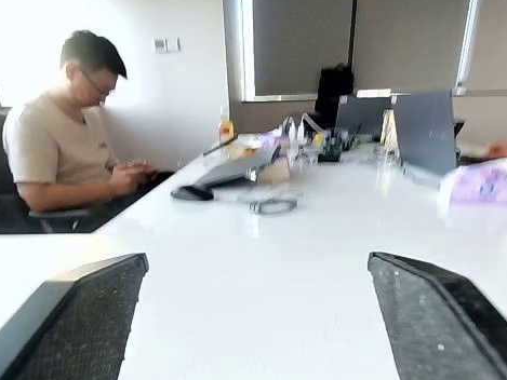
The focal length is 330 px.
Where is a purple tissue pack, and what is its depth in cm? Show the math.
Pixel: (481, 182)
Edge pixels: (484, 164), (485, 202)
Size in the image = √((485 − 484)² + (202 − 164)²) = 38 px
Physical size ≈ 7.6 cm
Distance from the camera = focal length × physical size / size in the image = 330 × 7.6 / 38 = 66.0 cm
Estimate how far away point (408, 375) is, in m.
0.076
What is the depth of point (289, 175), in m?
0.922
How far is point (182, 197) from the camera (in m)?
0.742
